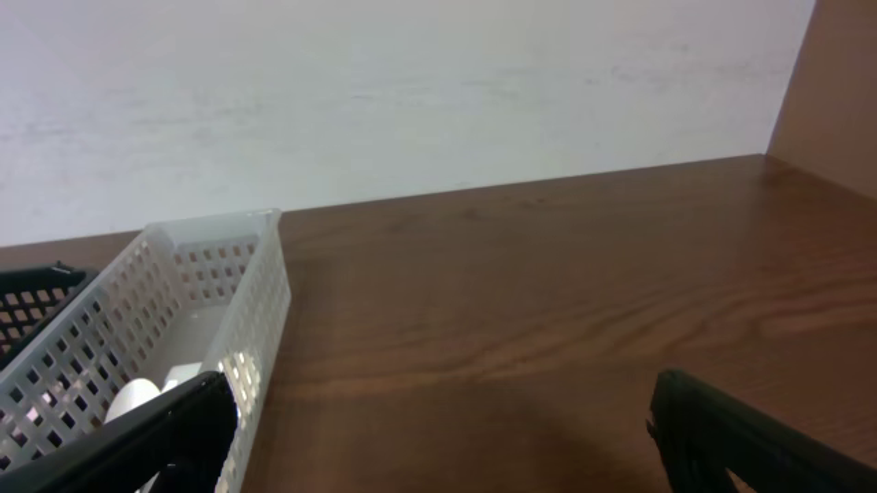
Q: In which direction and by how much should the end effector translate sideways to align with the white basket located at x=184, y=303 (inches)?
A: left 10 inches
Q: Please tell me the depth of the white basket located at x=184, y=303 as seen from the camera. Use inches.
A: 17 inches
